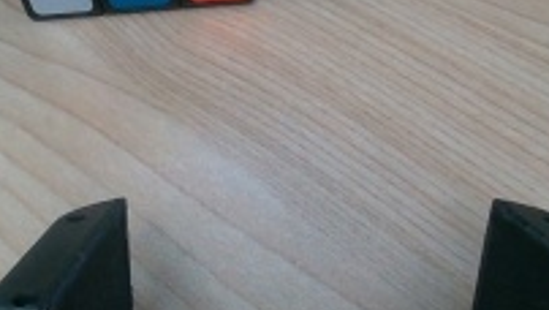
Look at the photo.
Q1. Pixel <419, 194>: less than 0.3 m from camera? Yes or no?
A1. yes

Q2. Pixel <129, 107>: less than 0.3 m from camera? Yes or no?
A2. yes

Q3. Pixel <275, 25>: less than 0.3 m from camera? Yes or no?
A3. yes

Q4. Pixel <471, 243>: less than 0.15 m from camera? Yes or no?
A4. yes

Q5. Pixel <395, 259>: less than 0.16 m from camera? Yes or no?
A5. yes

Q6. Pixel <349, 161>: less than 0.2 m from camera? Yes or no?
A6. yes

